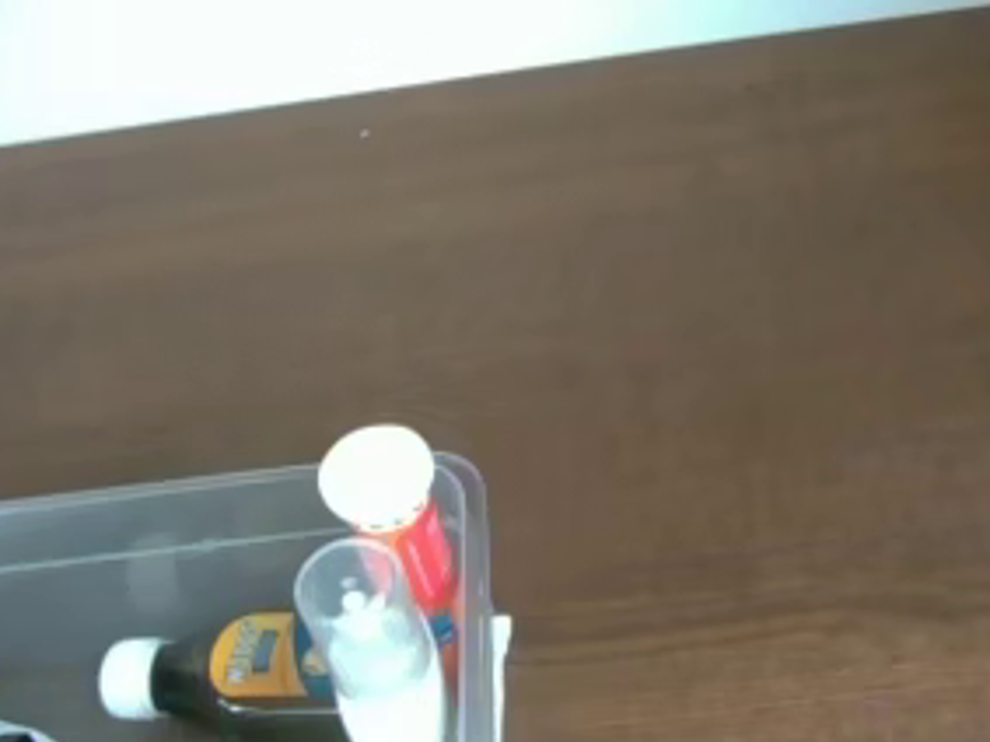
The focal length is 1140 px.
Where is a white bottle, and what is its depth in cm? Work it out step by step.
Pixel: (351, 593)
Opposite edges: (344, 725), (442, 687)
Apparent span = sqrt((442 - 344)^2 + (725 - 687)^2) = 105 px
Actual span: about 3.0 cm
Distance from the camera = focal length * actual span / apparent span = 1140 * 3.0 / 105 = 32.6 cm
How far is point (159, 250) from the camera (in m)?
0.647
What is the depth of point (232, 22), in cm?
69.1
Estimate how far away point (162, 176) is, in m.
0.693
